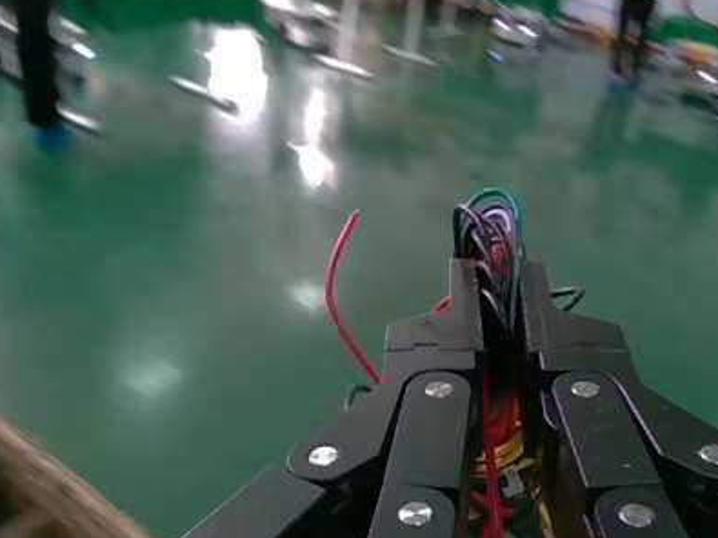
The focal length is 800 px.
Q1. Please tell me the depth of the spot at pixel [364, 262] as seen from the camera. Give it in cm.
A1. 235

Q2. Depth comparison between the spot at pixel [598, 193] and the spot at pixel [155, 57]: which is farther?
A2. spot at pixel [155, 57]

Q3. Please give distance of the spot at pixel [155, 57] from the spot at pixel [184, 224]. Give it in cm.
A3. 186

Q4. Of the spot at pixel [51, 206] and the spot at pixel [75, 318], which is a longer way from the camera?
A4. spot at pixel [51, 206]

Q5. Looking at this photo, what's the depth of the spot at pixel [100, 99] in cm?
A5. 343

